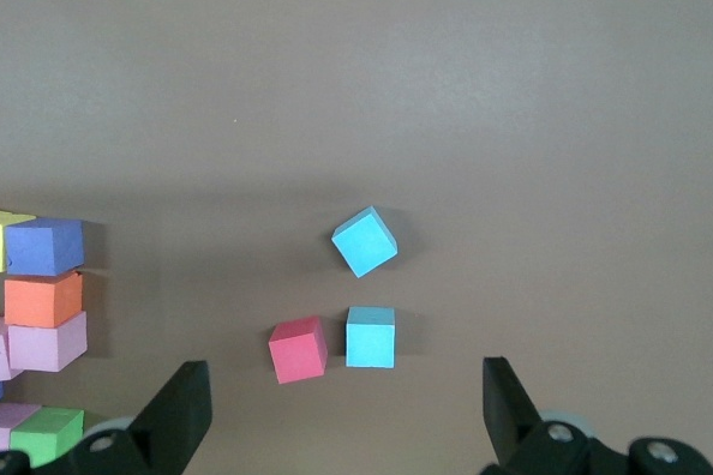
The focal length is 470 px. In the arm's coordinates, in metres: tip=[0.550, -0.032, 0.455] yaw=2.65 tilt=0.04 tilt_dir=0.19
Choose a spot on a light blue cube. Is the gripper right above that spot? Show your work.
Light blue cube: pixel (371, 337)
Where the gripper would land: (376, 193)
Offset right in the picture ≈ -0.008 m
Offset up in the picture ≈ -0.179 m
Picture right, in the arm's axes = (cos(yaw), sin(yaw)) = (cos(2.65), sin(2.65)) = (-0.882, 0.472)
Picture up, in the arm's axes = (-sin(yaw), cos(yaw)) = (-0.472, -0.882)
Move = offset right × picture right + offset up × picture up = -0.008 × (-0.882, 0.472) + (-0.179) × (-0.472, -0.882) = (0.092, 0.154) m
Target = tip + move = (0.550, -0.032) + (0.092, 0.154) = (0.642, 0.122) m
Distance to move = √(0.092² + 0.154²) = 0.179 m
Lined up (within 0.02 m)? 0.179 ≥ 0.02, so no
